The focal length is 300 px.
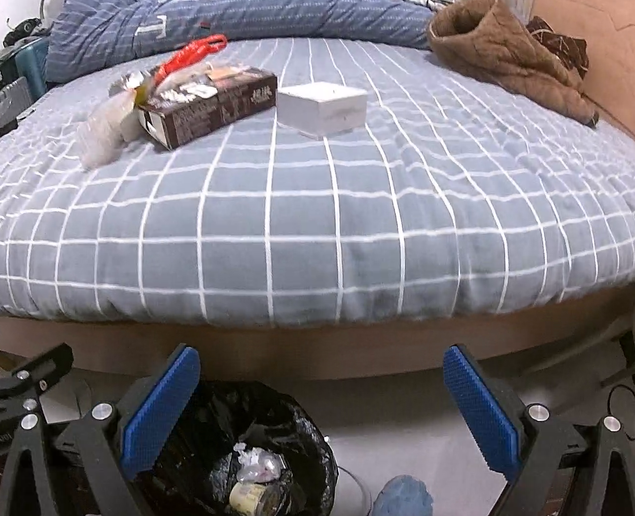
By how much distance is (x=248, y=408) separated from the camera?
0.40m

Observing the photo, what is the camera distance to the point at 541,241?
0.723 feet

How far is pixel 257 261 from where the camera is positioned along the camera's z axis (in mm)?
203

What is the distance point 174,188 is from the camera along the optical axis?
0.22 metres

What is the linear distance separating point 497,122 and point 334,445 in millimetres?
655

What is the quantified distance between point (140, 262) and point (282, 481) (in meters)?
0.48

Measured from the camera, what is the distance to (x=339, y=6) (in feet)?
2.32

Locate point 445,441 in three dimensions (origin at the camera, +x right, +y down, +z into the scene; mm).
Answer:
(277, 398, 531)

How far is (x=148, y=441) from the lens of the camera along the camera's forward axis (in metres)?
0.07

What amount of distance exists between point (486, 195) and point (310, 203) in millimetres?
162

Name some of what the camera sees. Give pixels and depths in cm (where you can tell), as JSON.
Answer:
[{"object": "rolled blue quilt", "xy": [228, 8]}, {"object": "grey checked bedspread", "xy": [316, 200], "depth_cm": 21.9}, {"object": "brown garment", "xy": [504, 51], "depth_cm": 48.0}, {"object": "small yellow cup", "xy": [249, 495], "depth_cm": 40.7}]

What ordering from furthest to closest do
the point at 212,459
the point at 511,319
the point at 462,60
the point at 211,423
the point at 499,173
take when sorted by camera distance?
the point at 462,60 → the point at 212,459 → the point at 211,423 → the point at 511,319 → the point at 499,173

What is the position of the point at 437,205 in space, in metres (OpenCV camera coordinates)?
(0.095, -0.042, 0.228)

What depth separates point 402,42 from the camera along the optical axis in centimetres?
79.0

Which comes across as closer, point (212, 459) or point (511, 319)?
point (511, 319)

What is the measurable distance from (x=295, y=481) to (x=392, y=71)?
2.434 feet

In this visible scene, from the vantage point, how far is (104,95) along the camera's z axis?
0.48 m

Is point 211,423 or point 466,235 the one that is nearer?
point 466,235
